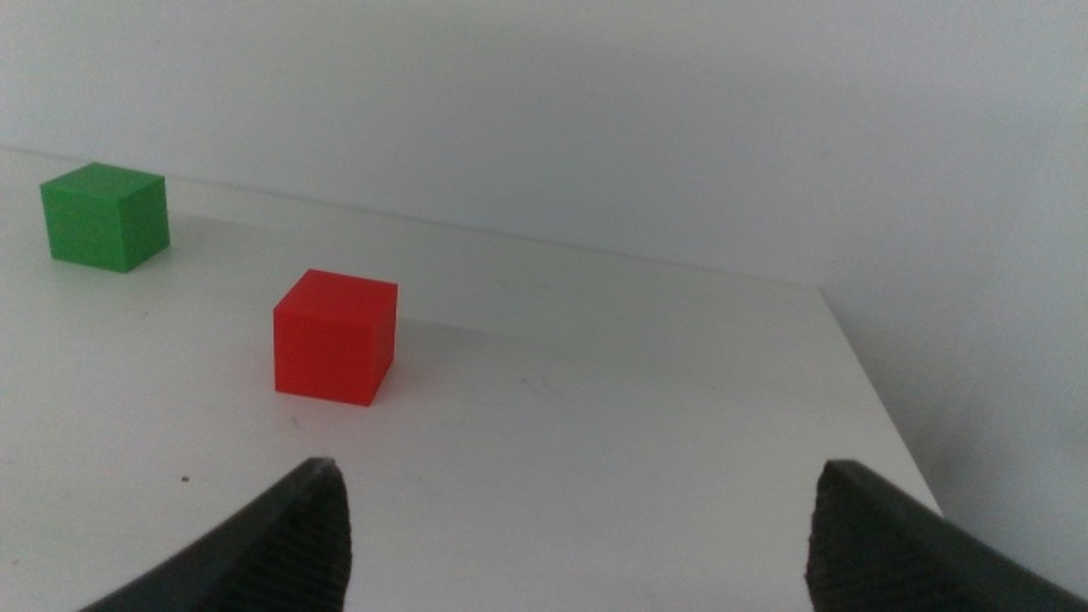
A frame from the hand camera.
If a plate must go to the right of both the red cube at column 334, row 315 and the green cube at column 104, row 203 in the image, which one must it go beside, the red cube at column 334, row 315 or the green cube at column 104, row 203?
the red cube

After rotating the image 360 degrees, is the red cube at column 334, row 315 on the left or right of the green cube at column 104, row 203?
right

